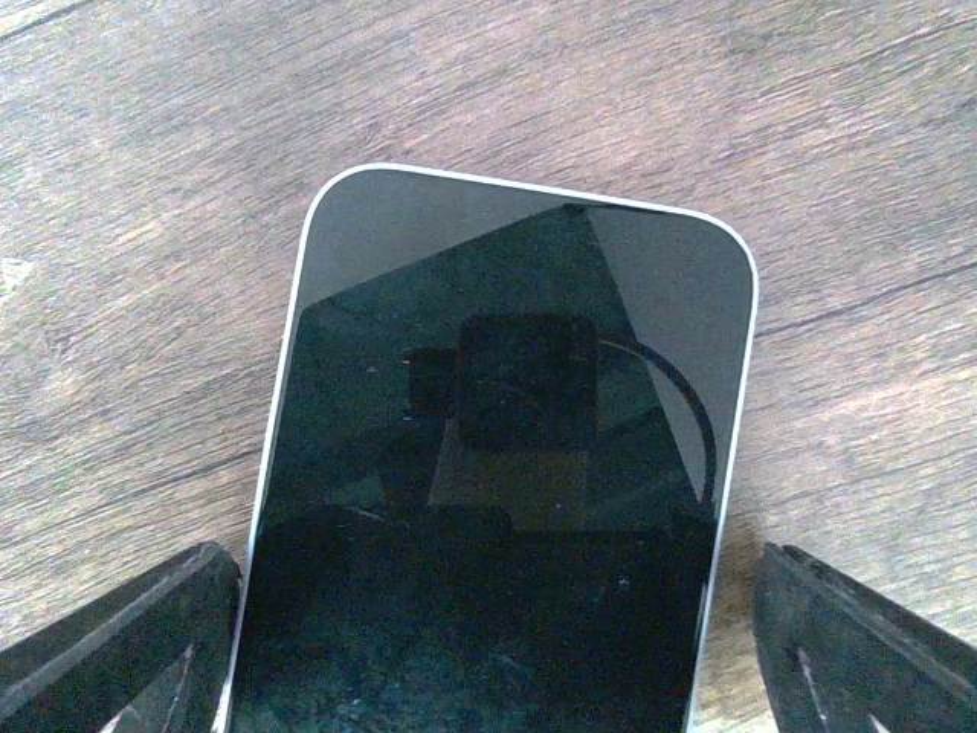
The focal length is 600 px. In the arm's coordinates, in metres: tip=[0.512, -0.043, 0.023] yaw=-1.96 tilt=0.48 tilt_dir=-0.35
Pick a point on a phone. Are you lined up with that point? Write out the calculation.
Phone: pixel (490, 504)
Going straight down, the gripper lands at: (495, 581)
Offset right in the image ≈ -0.001 m
Offset up in the image ≈ 0.013 m
Image right, in the arm's axes = (cos(yaw), sin(yaw)) = (cos(-1.96), sin(-1.96)) = (-0.379, -0.925)
Image up, in the arm's axes = (-sin(yaw), cos(yaw)) = (0.925, -0.379)
Move = offset right × image right + offset up × image up = -0.001 × (-0.379, -0.925) + 0.013 × (0.925, -0.379) = (0.012, -0.004) m
New position = tip + move = (0.512, -0.043) + (0.012, -0.004) = (0.524, -0.047) m
Distance to move = √(0.012² + (-0.004)²) = 0.013 m
Lined up (within 0.02 m)? 0.013 < 0.02, so yes
